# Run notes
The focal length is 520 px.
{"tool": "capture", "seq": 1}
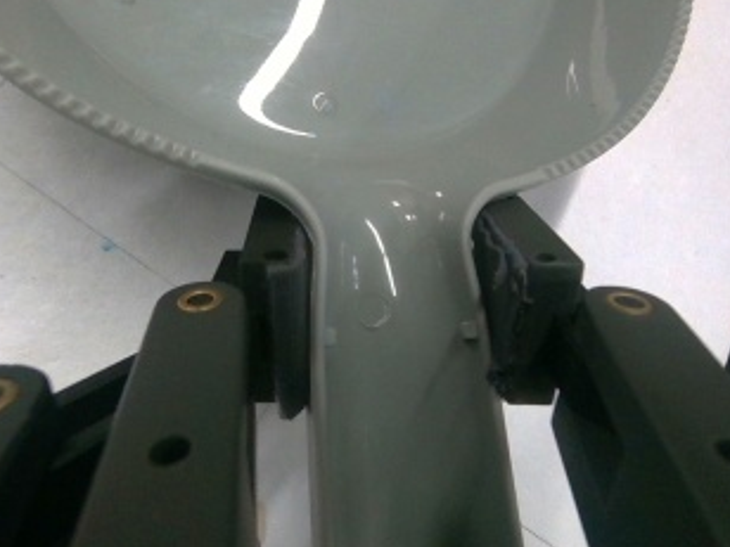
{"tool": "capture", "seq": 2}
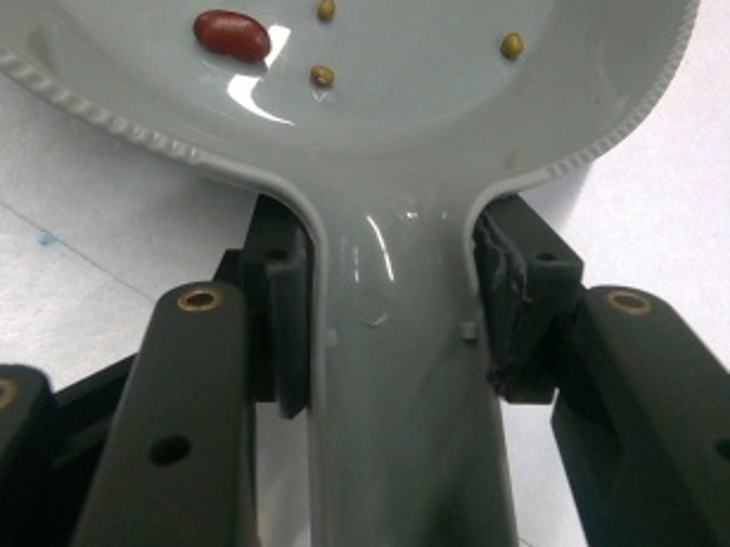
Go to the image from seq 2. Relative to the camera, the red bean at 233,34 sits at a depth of 10 centimetres.
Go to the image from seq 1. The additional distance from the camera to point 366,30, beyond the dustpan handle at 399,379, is 3 centimetres.
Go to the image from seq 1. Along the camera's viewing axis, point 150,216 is 12 centimetres out.
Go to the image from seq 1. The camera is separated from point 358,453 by 8 centimetres.
